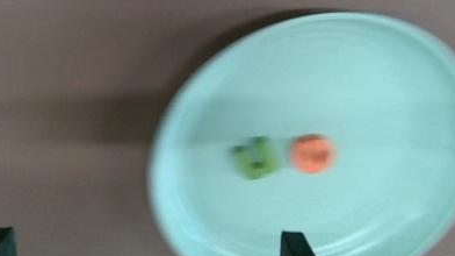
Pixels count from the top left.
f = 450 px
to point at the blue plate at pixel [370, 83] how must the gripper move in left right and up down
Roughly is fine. Right by 13 cm; up by 4 cm
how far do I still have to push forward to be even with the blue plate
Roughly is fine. 11 cm
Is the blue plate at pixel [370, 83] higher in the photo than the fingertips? Yes
